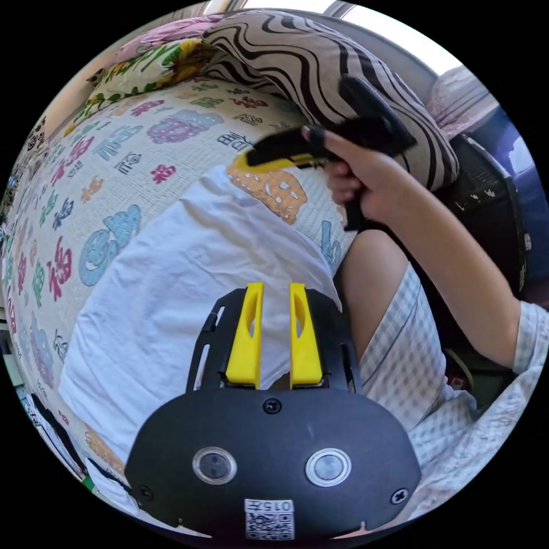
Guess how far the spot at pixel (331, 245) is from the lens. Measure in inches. 10.4 inches
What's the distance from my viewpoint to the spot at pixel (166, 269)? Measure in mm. 178 millimetres
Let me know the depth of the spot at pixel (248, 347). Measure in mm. 73 millimetres
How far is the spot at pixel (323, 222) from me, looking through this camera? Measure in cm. 26.3 centimetres
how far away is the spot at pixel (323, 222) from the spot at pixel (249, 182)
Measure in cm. 14.6 centimetres
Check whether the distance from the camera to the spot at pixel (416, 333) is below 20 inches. yes
